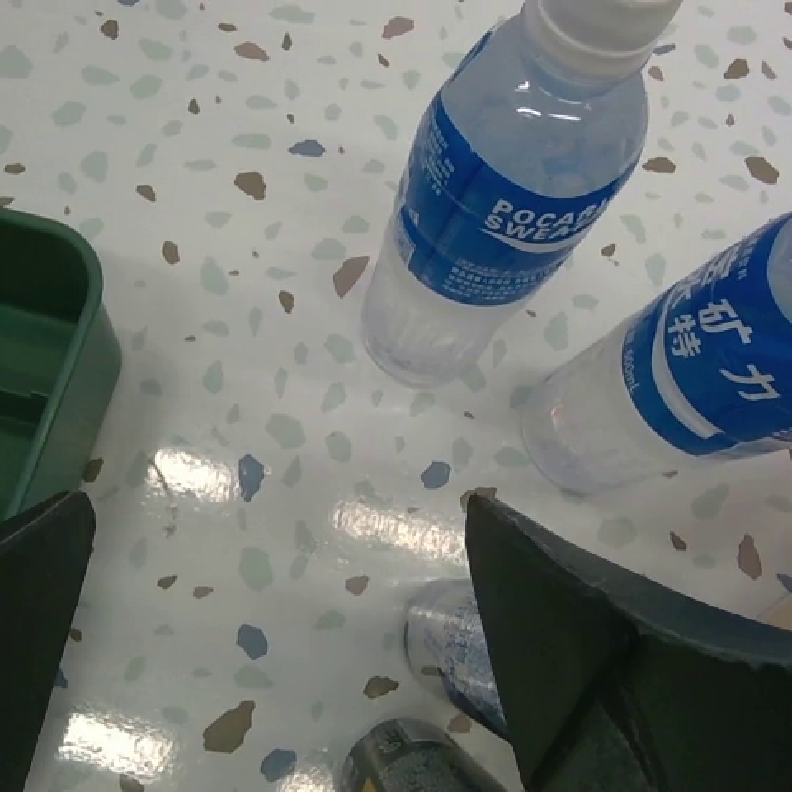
How far should I advance the hand so its fingertips are level with the bottle at pixel (530, 136)? (Unit: metres)
=> 0.08
Align with the bottle at pixel (530, 136): left or right?
=> right
